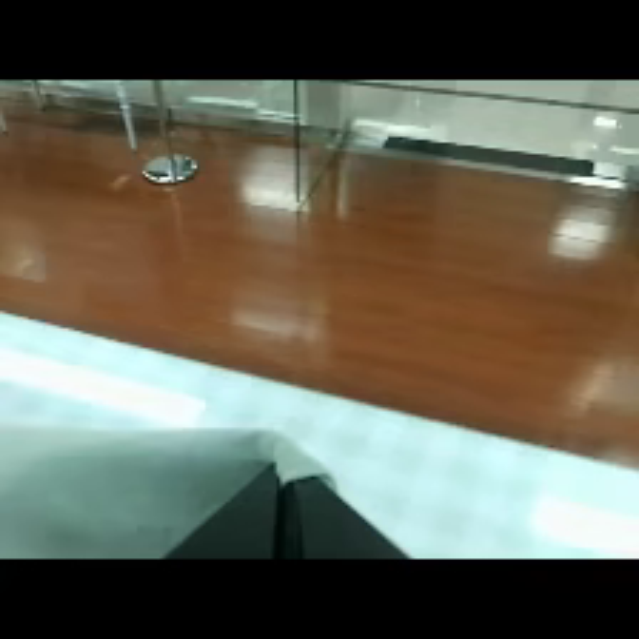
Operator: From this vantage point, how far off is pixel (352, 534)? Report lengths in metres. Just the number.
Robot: 0.142
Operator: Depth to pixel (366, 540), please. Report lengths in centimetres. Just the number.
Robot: 13.9
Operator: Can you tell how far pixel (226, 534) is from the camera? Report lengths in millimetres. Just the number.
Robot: 141
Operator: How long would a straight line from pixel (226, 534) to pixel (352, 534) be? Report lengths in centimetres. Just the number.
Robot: 2.7
